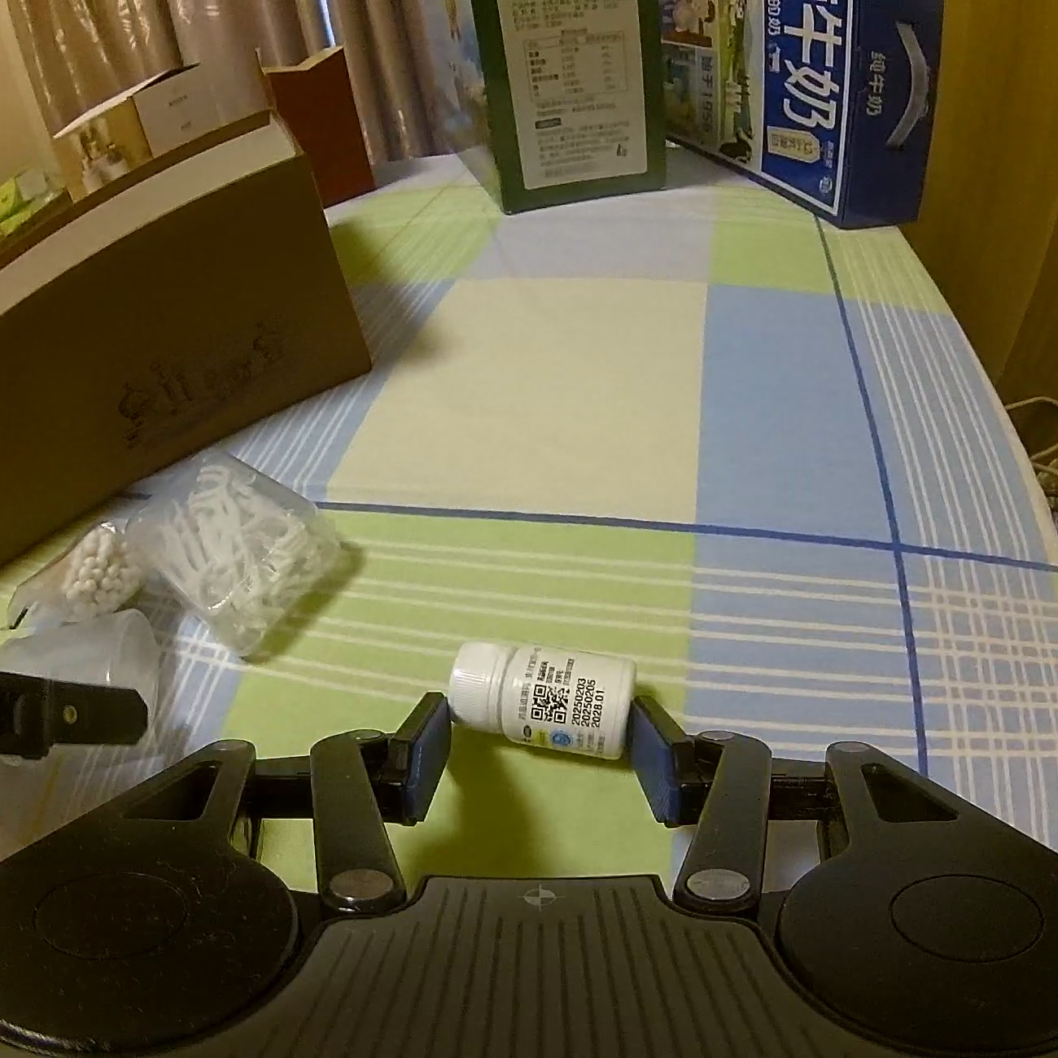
If the robot grabbed at the view's centre and missed the box at (181, 303), which way should the next attempt move, left or right?
=> Left
After mirroring the image top-to-bottom, is the box at (181, 303) on the left or right side?
=> Left
